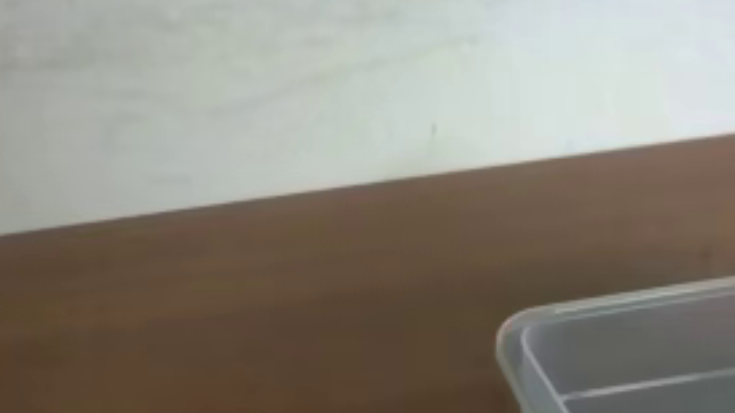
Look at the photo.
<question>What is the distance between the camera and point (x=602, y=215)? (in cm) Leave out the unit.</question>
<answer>57.6</answer>
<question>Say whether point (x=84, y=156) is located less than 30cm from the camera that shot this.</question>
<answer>no</answer>
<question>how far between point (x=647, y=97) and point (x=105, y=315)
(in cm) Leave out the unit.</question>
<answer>41.4</answer>
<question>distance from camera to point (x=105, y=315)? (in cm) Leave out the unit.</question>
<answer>49.8</answer>
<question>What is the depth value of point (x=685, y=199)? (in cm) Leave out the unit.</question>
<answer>58.8</answer>
